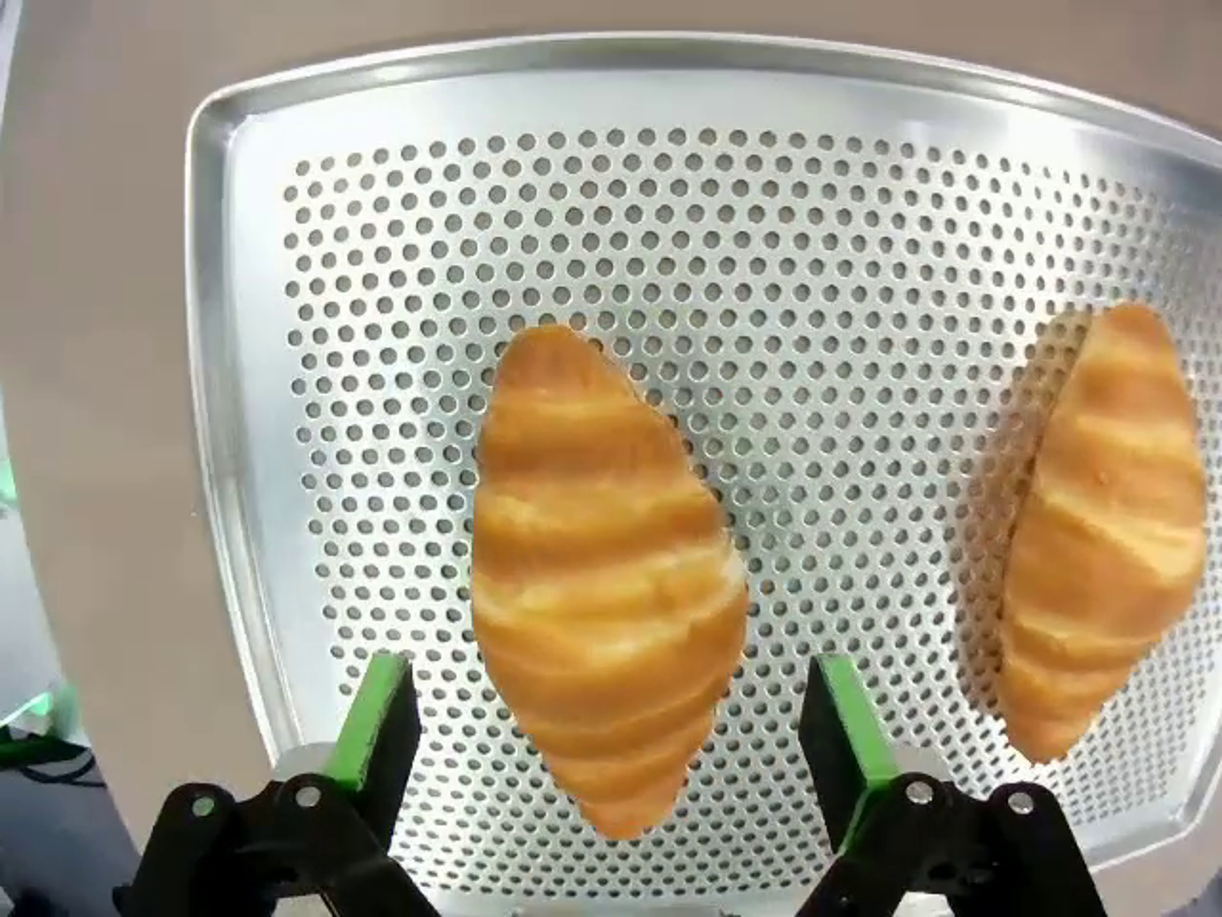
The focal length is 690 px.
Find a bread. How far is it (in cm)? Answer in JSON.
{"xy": [608, 577], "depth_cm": 14.9}
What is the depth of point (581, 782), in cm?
17.3
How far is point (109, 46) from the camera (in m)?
0.157
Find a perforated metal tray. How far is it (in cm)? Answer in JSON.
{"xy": [825, 243], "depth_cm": 17.6}
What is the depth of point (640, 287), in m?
0.178
